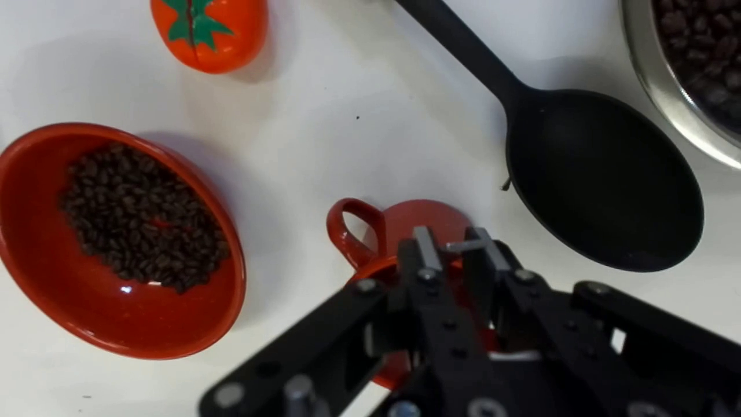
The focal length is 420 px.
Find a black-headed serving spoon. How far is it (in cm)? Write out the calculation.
Position in the image: (602, 173)
Edge pixels: (417, 21), (691, 253)
Span in the image = √((691 − 417)² + (253 − 21)²) = 359 px
Real span ≈ 17.8 cm
Distance from the camera = focal length × real span ÷ span in the image = 420 × 17.8 ÷ 359 = 20.8 cm
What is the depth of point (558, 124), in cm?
21.8
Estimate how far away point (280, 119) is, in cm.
26.1
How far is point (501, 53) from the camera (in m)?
0.23
